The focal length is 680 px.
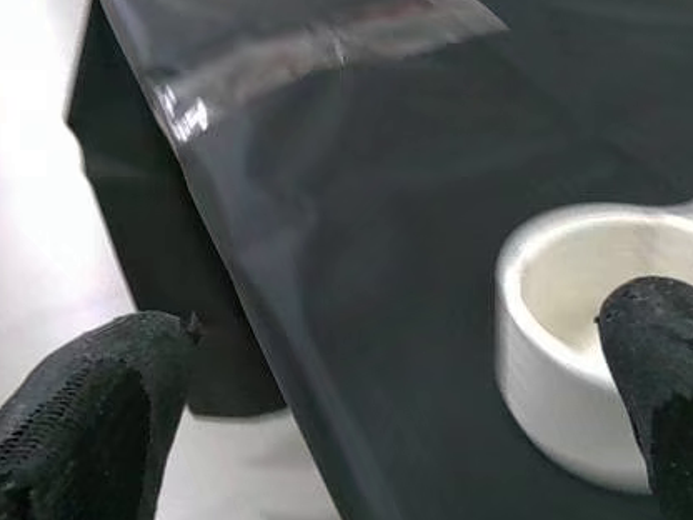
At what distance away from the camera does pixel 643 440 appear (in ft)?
0.30

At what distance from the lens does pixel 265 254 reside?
29.5 centimetres

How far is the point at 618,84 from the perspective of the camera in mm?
373

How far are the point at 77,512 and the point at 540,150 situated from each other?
0.30m

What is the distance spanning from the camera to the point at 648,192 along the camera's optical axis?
301 millimetres

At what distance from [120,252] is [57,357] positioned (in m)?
0.66

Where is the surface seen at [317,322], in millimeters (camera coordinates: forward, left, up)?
(269, 11, -25)

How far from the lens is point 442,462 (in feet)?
0.73

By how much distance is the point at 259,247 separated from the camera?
0.30 metres

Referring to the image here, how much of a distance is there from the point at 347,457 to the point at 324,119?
199 millimetres

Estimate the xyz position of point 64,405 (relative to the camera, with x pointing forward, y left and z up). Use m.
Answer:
(0.071, 0.030, -0.015)

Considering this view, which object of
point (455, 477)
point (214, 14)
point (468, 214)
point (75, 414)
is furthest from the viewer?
point (214, 14)

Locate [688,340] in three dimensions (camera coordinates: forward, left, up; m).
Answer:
(0.079, -0.040, -0.009)

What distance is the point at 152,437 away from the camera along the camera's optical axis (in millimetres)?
84

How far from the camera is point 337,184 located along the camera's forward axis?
324 mm

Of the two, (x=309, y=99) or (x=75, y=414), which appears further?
(x=309, y=99)

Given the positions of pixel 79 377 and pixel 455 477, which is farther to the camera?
pixel 455 477

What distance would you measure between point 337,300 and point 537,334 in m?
0.10

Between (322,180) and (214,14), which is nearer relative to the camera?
(322,180)

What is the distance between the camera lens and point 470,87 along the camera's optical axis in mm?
380

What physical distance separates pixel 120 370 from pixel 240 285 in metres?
0.22

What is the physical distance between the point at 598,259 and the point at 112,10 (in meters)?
0.44

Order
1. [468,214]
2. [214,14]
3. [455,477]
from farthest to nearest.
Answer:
[214,14] → [468,214] → [455,477]
